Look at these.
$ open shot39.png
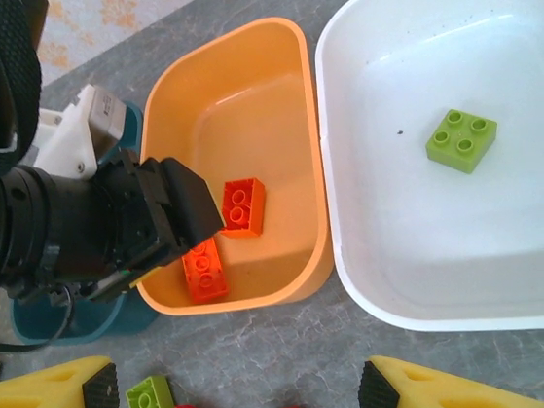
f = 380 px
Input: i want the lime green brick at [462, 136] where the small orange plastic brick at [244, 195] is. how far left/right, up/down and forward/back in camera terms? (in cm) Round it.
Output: left: 15; down: 3; forward: 7
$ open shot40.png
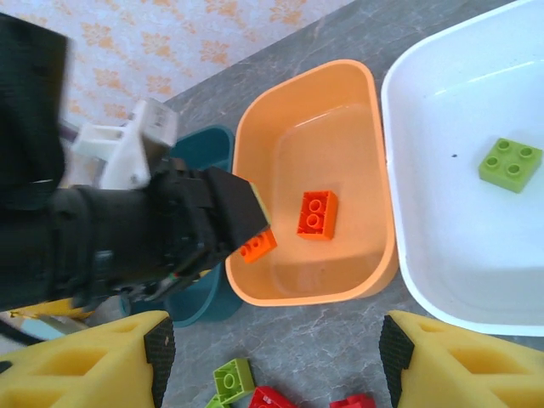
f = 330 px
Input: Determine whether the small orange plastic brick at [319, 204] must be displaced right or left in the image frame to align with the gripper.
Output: left
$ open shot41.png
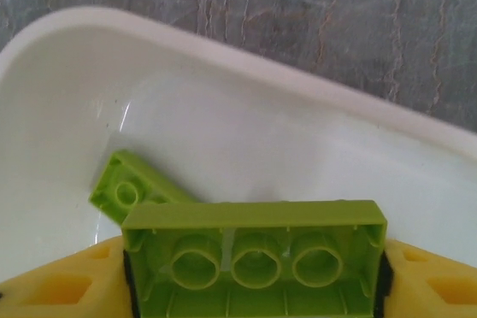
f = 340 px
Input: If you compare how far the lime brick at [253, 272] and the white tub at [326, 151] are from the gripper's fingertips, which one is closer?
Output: lime brick
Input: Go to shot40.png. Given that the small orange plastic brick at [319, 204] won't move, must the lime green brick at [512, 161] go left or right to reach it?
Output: left
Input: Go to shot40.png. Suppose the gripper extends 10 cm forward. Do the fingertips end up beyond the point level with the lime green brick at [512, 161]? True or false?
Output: false
